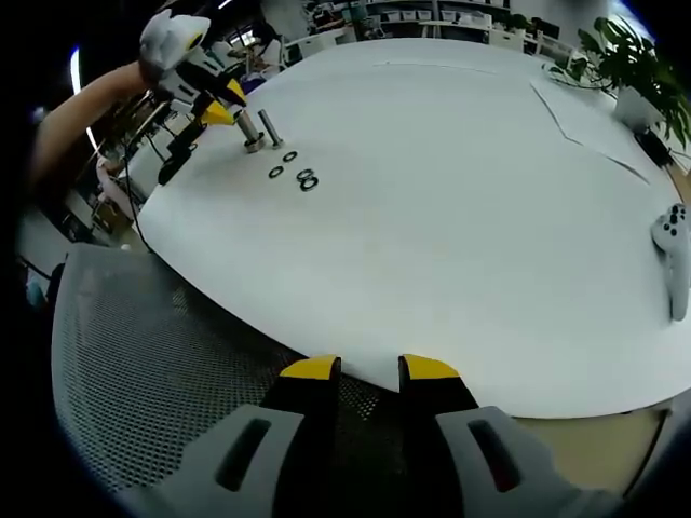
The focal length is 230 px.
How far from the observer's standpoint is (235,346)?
0.483ft

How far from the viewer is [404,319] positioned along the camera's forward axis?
5.21 inches

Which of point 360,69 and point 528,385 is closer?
point 528,385

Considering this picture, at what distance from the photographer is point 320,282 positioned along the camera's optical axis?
158 mm

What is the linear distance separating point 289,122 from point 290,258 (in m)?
0.26

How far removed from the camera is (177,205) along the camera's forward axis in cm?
28.7

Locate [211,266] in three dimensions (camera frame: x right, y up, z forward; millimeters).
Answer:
(-147, -8, 193)

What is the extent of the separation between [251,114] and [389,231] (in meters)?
0.47

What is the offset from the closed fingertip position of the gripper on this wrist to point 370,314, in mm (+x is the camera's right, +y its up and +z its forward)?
(-3, 20, 11)

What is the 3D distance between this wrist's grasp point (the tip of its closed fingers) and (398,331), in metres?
0.02

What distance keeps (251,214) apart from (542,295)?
0.27m

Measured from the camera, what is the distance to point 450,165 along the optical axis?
7.35 inches

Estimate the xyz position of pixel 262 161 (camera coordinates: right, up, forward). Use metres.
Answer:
(-0.126, 0.127, 0.263)

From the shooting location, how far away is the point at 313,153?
240 millimetres

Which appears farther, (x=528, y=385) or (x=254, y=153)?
(x=254, y=153)

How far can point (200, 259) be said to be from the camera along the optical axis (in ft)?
0.67

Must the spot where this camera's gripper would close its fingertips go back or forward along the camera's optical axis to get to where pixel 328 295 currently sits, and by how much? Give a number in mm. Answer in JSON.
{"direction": "forward", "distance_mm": 24}

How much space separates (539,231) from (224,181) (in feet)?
1.20

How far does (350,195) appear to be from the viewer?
19.2cm

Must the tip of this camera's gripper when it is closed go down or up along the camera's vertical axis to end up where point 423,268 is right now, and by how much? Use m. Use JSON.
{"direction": "up", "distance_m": 0.048}

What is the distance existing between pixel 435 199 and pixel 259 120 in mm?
387

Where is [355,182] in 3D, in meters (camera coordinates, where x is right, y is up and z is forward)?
(-0.002, 0.068, 0.199)

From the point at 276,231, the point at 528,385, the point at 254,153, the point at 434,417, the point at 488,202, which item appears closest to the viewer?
the point at 434,417

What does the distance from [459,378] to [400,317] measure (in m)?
0.06

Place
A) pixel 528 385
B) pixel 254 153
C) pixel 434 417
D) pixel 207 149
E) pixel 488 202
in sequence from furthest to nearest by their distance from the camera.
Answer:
pixel 207 149 → pixel 254 153 → pixel 488 202 → pixel 528 385 → pixel 434 417

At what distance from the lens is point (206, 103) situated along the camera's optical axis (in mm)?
185

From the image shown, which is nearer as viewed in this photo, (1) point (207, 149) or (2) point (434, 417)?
(2) point (434, 417)
